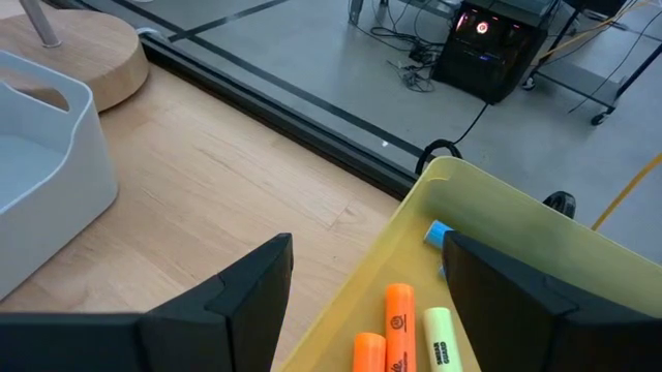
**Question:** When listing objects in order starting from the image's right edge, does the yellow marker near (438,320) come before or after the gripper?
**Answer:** before

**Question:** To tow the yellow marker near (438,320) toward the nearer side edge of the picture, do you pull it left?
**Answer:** no

